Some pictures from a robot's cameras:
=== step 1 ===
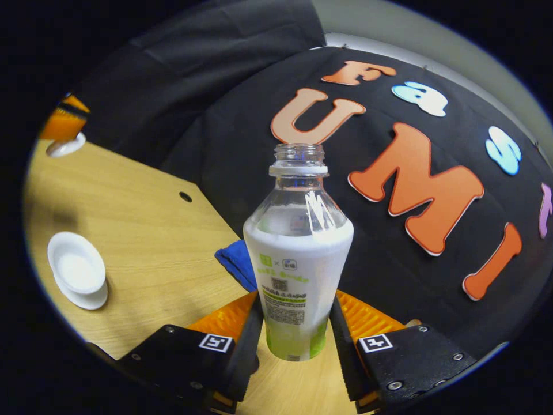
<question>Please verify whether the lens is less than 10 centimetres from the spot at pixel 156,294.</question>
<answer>nope</answer>
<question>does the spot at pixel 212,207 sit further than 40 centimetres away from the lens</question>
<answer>yep</answer>
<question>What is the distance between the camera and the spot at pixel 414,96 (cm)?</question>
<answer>around 41.9 centimetres</answer>
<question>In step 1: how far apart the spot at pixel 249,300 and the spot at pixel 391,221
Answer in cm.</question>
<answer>around 40.0 centimetres</answer>
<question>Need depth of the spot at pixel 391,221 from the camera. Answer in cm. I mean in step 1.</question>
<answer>around 38.3 centimetres</answer>
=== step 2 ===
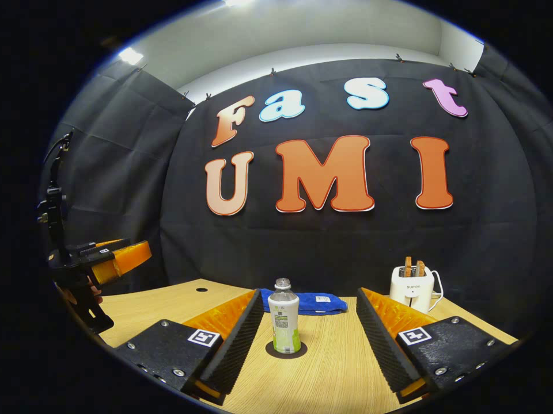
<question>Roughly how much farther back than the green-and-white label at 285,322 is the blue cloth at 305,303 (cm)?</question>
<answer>around 23.7 centimetres</answer>
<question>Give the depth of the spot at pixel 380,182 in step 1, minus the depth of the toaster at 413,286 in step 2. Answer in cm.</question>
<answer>12.5 centimetres</answer>
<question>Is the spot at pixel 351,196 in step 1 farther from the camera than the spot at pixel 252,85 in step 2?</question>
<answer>nope</answer>
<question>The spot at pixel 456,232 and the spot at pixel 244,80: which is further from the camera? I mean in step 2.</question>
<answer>the spot at pixel 244,80</answer>
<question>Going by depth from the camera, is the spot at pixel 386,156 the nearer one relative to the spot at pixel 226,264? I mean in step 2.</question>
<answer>yep</answer>
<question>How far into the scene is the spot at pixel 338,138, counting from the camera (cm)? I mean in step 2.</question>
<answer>around 57.9 centimetres</answer>
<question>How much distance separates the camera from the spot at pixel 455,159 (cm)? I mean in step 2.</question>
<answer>around 37.6 centimetres</answer>
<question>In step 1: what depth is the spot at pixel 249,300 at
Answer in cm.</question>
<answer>around 12.2 centimetres</answer>
